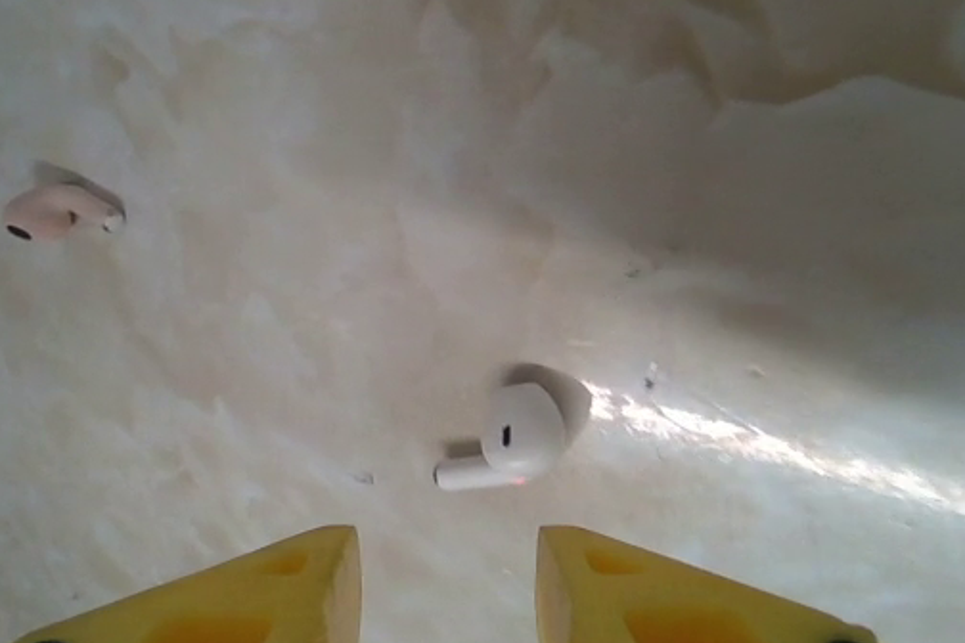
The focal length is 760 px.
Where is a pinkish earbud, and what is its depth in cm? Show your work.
Location: (54, 207)
Opposite edges: (4, 218), (112, 204)
Apparent size = √((112 − 4)² + (218 − 204)²) = 109 px
Actual size ≈ 2.8 cm
Depth = focal length × actual size ÷ apparent size = 760 × 2.8 ÷ 109 = 19.5 cm
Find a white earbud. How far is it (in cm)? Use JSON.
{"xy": [506, 439], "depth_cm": 13.6}
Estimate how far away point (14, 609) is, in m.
0.296
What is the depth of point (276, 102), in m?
0.150
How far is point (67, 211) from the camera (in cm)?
19.2
